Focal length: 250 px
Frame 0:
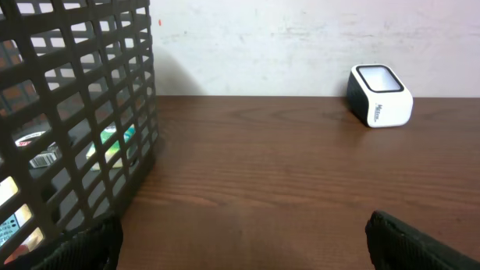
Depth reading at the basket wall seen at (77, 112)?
7.8 inches
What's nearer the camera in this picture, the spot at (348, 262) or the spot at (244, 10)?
the spot at (348, 262)
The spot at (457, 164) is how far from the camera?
14.9 inches
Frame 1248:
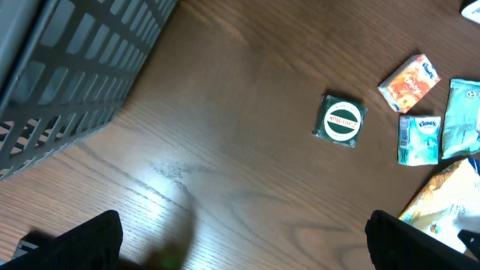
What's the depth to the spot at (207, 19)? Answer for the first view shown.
21.2 inches
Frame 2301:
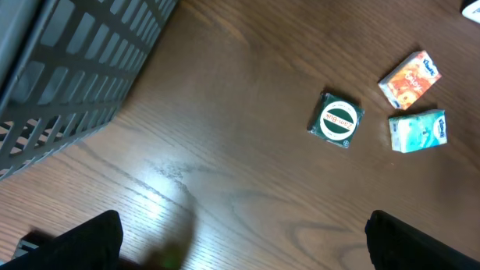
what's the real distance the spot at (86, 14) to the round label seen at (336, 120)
12.4 inches
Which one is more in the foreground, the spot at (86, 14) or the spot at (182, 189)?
the spot at (86, 14)
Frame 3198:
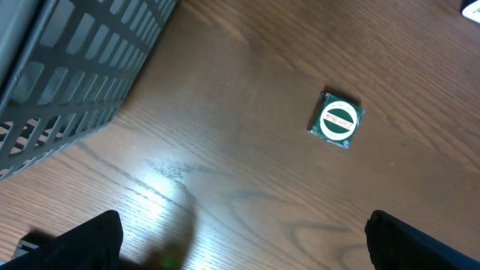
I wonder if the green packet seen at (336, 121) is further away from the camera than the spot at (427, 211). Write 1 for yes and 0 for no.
0
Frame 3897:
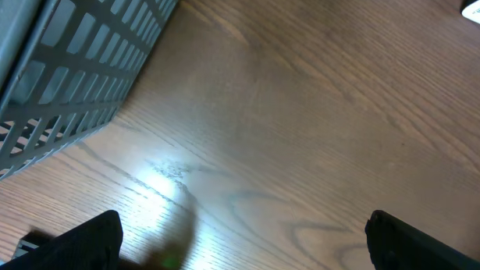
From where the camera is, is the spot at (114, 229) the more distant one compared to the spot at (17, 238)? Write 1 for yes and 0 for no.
0
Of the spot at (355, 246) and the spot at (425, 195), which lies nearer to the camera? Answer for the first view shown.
the spot at (355, 246)
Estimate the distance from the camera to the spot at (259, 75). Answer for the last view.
14.7 inches
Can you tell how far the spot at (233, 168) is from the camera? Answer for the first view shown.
15.1 inches
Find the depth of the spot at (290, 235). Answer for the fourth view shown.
16.0 inches
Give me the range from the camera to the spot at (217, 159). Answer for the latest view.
15.0 inches
